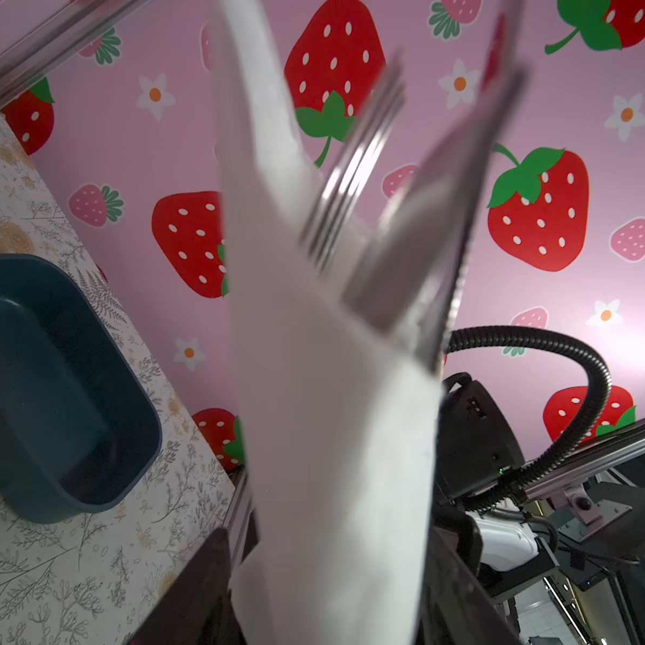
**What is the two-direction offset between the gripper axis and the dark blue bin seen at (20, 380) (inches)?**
You'd move 12.4 inches left and 4.6 inches down.

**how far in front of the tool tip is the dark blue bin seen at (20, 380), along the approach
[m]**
I'd say 0.262 metres.

